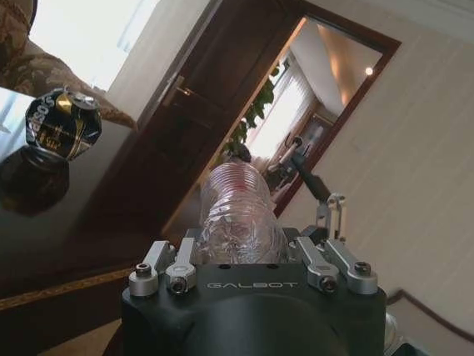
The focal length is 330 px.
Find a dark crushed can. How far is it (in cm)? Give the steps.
Pixel: (62, 118)
Edges: (54, 156), (71, 92)
Apparent span = √((71 − 54)² + (156 − 92)²) = 66 px
Actual span ≈ 9.3 cm
Depth = focal length × actual span / apparent span = 330 × 9.3 / 66 = 46.5 cm
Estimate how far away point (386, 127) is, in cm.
226.5
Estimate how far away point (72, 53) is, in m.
2.611
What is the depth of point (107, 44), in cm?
282.6
